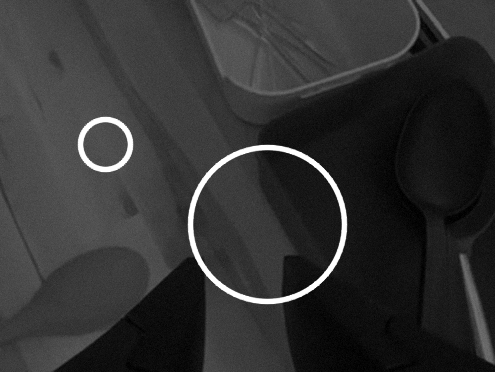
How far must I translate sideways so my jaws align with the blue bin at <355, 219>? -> right by 0.104 m
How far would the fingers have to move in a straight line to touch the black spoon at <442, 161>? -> 0.285 m
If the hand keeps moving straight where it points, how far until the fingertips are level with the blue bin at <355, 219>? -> 0.243 m
